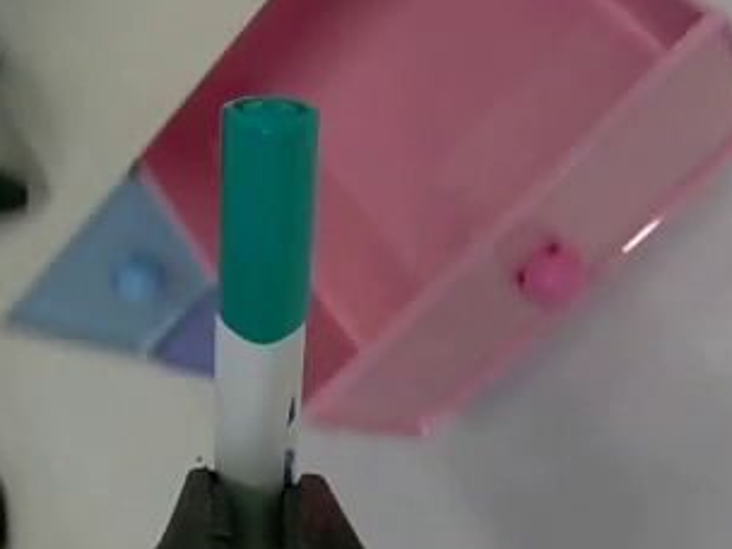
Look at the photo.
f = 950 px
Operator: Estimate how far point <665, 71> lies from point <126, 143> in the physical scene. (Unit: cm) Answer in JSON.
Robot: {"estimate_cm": 17}
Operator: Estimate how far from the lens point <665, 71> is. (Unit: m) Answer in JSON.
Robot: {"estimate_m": 0.24}
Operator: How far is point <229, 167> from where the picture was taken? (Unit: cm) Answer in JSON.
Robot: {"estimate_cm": 13}
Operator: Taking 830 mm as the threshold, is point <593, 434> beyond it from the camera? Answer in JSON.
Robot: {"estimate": false}
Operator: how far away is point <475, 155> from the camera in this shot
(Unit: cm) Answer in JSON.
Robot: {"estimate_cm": 34}
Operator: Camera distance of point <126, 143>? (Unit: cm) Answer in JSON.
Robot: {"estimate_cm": 32}
